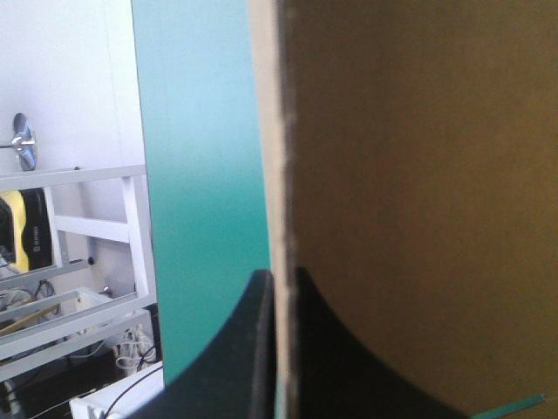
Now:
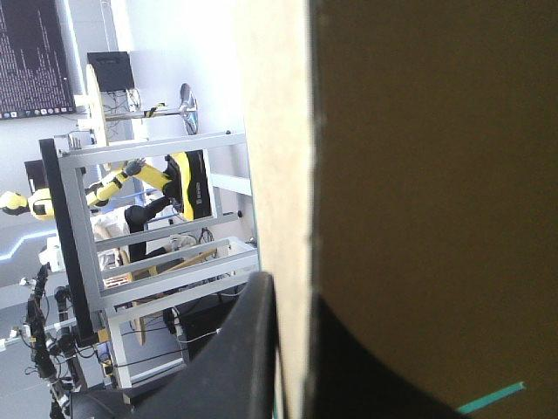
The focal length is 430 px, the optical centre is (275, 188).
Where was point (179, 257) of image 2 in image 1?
[7, 318]
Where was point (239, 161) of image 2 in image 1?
[91, 201]
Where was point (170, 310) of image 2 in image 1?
[3, 384]
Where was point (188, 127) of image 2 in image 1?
[23, 162]
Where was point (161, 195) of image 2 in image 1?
out of view
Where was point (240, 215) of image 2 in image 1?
[91, 262]
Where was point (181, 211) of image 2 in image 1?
[13, 261]
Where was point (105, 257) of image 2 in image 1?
out of view
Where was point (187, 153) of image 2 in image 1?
[22, 191]
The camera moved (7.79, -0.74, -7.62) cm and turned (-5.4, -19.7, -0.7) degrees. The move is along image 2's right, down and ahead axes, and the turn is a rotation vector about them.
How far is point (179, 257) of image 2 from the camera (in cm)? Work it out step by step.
In image 1: (7, 318)
Lens distortion: small
Corrected for the turn = (7, 318) rotated by (5.4, 19.7, 0.7) degrees = (184, 259)
Shift in x = 184 - 179 = 5 px, too small to triangulate
Depth: about 272.6 cm
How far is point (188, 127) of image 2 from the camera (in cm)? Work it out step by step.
In image 1: (23, 162)
Lens distortion: small
Corrected for the turn = (23, 162) rotated by (5.4, 19.7, 0.7) degrees = (193, 124)
Shift in x = 193 - 188 = 5 px, too small to triangulate
Depth: about 332.7 cm
